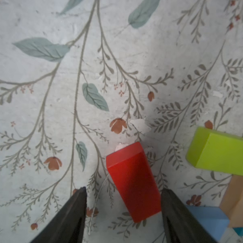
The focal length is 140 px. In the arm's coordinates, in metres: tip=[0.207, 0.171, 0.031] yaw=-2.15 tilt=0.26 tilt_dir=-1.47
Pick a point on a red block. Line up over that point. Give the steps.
Red block: pixel (133, 181)
Going straight down, the gripper lands at: (124, 186)
Offset right in the picture ≈ 0.007 m
Offset up in the picture ≈ 0.004 m
Picture right, in the arm's axes = (cos(yaw), sin(yaw)) = (cos(-2.15), sin(-2.15)) = (-0.547, -0.837)
Picture up, in the arm's axes = (-sin(yaw), cos(yaw)) = (0.837, -0.547)
Move = offset right × picture right + offset up × picture up = 0.007 × (-0.547, -0.837) + 0.004 × (0.837, -0.547) = (0.000, -0.008) m
New position = tip + move = (0.207, 0.171) + (0.000, -0.008) = (0.207, 0.163) m
Length of the move = √(0.000² + (-0.008)²) = 0.008 m
Lined up to begin with (within 0.02 m)? 0.008 < 0.02, so yes
